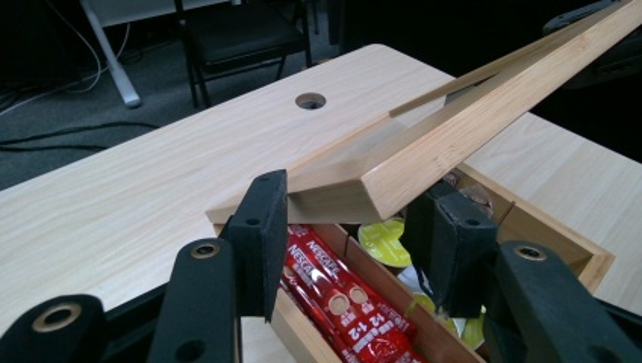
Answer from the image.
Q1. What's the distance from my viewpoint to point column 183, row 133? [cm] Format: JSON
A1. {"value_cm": 47.0}

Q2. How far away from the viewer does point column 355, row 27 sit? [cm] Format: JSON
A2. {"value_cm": 154.0}

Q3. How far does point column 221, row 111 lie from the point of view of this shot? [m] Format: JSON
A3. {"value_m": 0.511}

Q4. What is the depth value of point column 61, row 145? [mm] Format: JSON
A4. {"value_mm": 1389}

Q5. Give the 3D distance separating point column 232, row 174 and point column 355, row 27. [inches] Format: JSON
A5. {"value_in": 53.5}

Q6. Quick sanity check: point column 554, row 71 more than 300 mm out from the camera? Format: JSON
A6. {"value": false}

